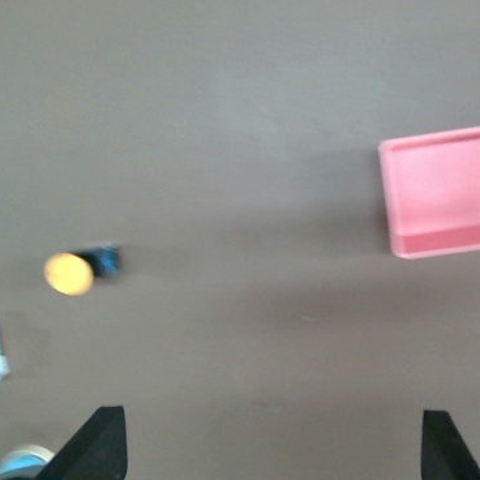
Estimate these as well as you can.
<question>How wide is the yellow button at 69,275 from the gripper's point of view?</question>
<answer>That'd be about 46 mm.</answer>
